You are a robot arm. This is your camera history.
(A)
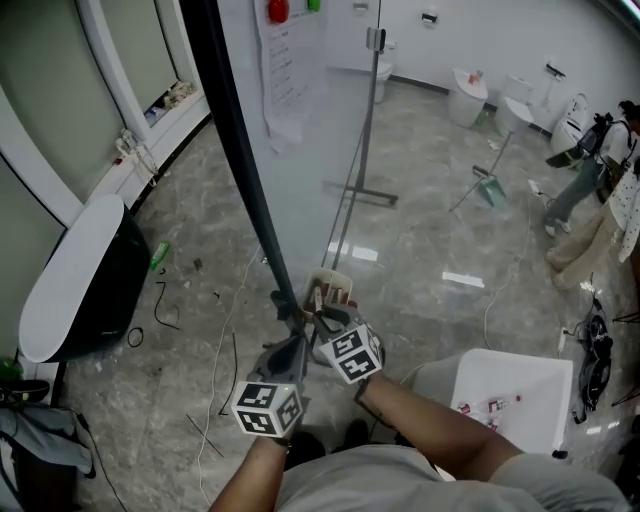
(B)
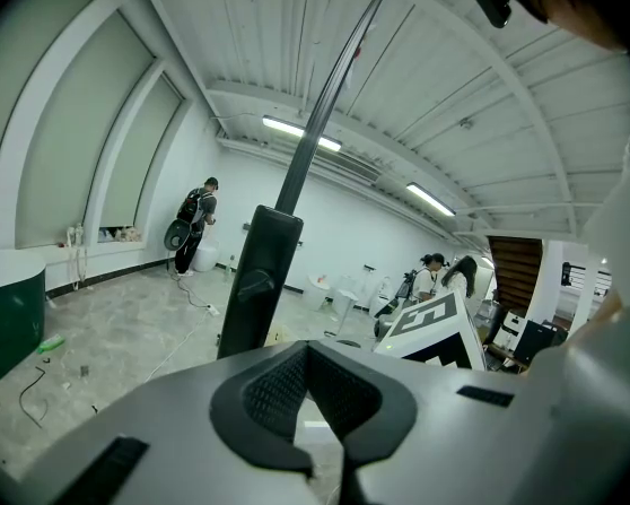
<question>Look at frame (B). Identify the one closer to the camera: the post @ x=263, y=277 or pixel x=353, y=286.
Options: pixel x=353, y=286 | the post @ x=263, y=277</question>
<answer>the post @ x=263, y=277</answer>
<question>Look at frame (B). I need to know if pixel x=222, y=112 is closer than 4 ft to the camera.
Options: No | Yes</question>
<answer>No</answer>
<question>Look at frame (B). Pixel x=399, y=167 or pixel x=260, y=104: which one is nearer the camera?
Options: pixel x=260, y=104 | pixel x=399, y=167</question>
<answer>pixel x=260, y=104</answer>
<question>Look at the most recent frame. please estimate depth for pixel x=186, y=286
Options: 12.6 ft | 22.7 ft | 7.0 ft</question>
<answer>7.0 ft</answer>
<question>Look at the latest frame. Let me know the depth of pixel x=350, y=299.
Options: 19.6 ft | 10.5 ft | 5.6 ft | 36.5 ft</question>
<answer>10.5 ft</answer>
